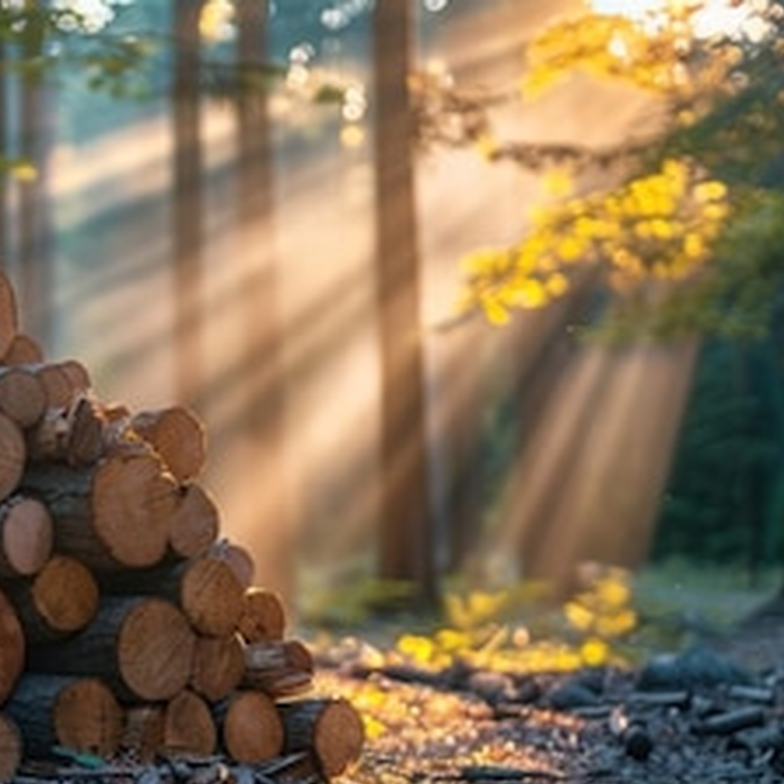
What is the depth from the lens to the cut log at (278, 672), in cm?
862.1
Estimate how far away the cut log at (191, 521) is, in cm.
828.1
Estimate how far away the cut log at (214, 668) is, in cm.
838.3
